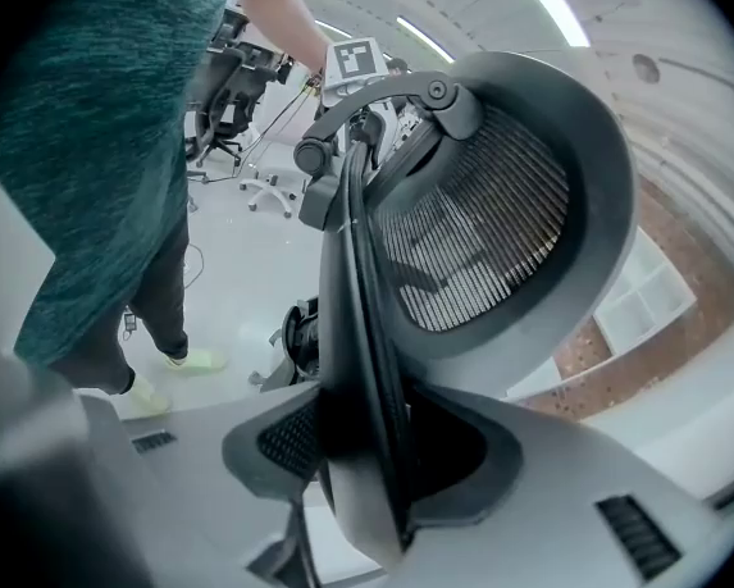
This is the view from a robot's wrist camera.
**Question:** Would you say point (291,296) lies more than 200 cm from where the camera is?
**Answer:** No.

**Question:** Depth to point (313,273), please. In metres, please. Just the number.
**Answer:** 1.411

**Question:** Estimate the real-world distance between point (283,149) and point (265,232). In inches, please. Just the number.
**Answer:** 29.6

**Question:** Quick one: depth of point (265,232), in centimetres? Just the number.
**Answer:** 138.0

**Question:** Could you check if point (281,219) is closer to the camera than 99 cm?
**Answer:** No.

